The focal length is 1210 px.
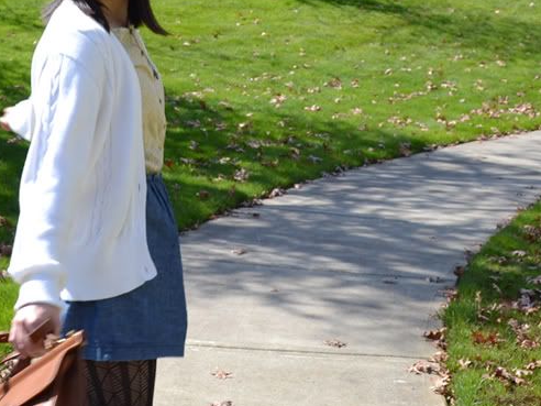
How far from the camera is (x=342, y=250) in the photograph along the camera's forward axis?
8173 millimetres

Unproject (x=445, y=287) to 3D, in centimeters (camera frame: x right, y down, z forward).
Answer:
(107, 52, 733)

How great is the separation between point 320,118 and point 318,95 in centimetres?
156

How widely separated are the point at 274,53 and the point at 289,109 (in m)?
4.09

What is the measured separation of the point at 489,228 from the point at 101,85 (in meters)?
6.46

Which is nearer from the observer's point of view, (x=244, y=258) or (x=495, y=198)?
(x=244, y=258)

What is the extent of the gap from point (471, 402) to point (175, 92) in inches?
382

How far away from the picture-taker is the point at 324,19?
67.8 feet

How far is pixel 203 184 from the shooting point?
32.6 ft

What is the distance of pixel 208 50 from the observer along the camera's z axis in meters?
17.9

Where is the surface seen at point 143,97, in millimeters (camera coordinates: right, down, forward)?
(-329, -274, 3153)

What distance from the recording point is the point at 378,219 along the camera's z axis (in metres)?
9.15

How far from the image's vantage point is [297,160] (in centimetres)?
1122

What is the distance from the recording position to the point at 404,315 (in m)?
6.78

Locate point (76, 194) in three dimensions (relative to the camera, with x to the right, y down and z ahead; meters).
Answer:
(-0.44, -0.02, 2.79)

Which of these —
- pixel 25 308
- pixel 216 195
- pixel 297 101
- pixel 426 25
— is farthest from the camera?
pixel 426 25

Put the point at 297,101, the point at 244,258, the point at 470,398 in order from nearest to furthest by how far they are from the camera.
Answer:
the point at 470,398 < the point at 244,258 < the point at 297,101

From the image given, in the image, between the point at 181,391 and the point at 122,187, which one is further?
the point at 181,391

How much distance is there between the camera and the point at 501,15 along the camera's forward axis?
21767mm

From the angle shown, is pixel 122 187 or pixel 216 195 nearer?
pixel 122 187

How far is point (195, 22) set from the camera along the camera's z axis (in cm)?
2000

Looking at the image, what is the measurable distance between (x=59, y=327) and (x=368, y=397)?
296 centimetres

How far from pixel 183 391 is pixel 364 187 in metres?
5.11
